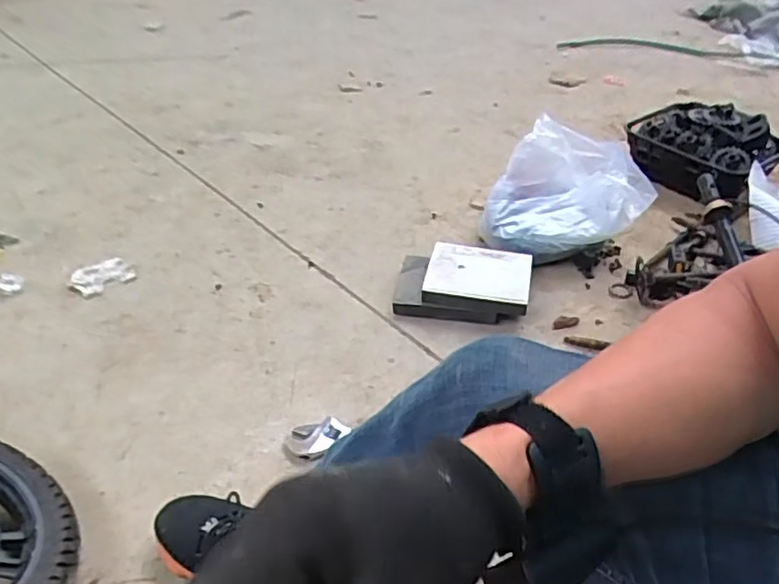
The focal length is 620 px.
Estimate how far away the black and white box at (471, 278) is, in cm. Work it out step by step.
Edges: (396, 279), (529, 292)
True span ≈ 24.5 cm
Span in pixels = sqrt((529 - 396)^2 + (292 - 279)^2) = 134 px
Distance = focal length * true span / span in pixels = 620 * 24.5 / 134 = 113.4 cm
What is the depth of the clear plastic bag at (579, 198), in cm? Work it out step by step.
Edges: (512, 151), (654, 201)
True span ≈ 30.3 cm
Span in pixels = sqrt((654 - 512)^2 + (201 - 151)^2) = 151 px
Distance = focal length * true span / span in pixels = 620 * 30.3 / 151 = 124.4 cm
